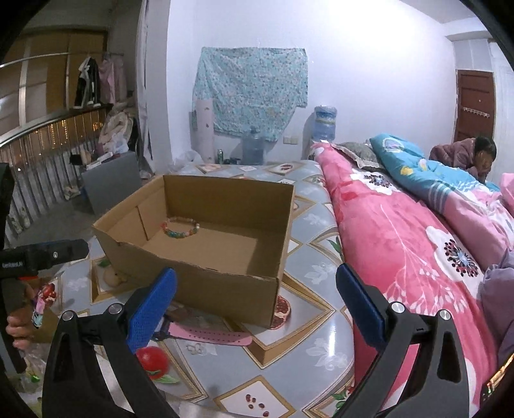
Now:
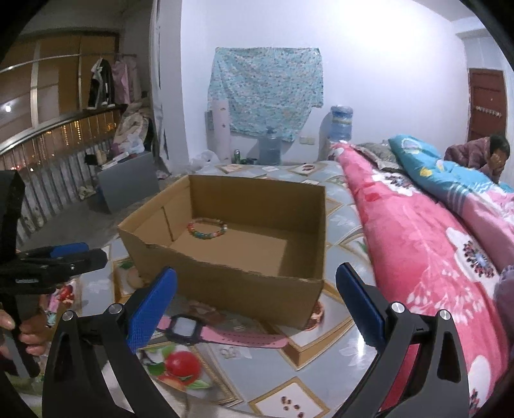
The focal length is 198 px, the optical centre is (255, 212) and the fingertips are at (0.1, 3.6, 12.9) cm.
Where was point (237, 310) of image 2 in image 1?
[204, 307]
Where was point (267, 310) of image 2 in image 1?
[233, 308]
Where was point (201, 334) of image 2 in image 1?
[169, 330]
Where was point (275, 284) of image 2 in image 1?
[241, 282]
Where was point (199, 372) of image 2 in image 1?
[167, 367]
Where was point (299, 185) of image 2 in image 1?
[272, 184]
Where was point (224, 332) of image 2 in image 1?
[191, 329]
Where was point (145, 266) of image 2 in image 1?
[120, 265]
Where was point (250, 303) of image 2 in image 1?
[214, 300]
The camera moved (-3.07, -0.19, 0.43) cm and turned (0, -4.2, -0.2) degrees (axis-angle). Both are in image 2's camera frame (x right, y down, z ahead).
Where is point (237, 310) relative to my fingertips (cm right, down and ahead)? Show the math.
Same point in image 1: (204, 307)
Lens distortion: too large to triangulate
Estimated depth ≈ 25.1 cm
Right of the camera ≈ -2.4 cm
Down from the camera ≈ 13.6 cm
Offset = (right, down, depth) − fingertips = (-2.4, 13.6, 25.1) − (0.1, 3.6, 12.9) = (-2.5, 10.0, 12.2) cm
Is that point where the fingertips would close? no
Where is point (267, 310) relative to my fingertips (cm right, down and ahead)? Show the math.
Same point in image 1: (233, 308)
Lens distortion: too large to triangulate
Estimated depth ≈ 22.6 cm
Right of the camera ≈ 1.6 cm
Down from the camera ≈ 12.2 cm
Offset = (right, down, depth) − fingertips = (1.6, 12.2, 22.6) − (0.1, 3.6, 12.9) = (1.5, 8.6, 9.7) cm
Is that point where the fingertips would close? no
